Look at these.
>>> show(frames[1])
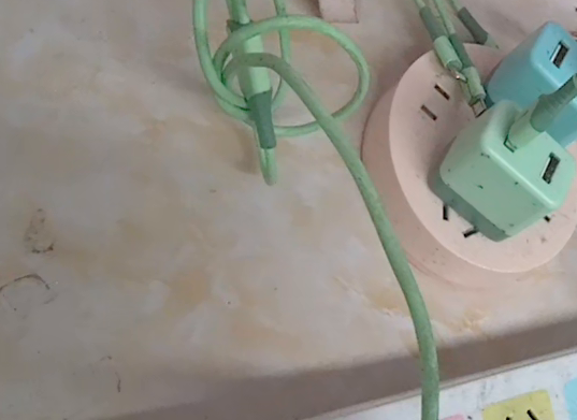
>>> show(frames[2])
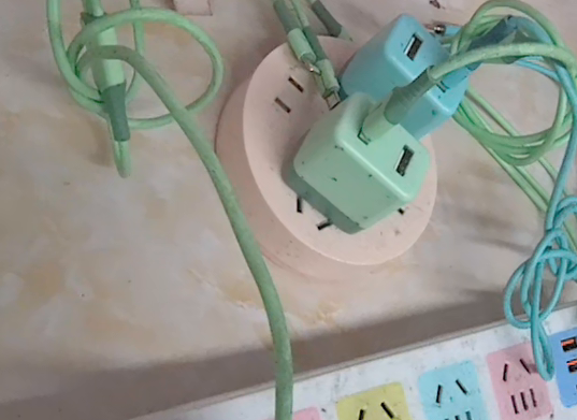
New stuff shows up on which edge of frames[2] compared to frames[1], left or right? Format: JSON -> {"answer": "right"}
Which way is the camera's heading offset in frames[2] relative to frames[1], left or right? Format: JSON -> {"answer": "right"}
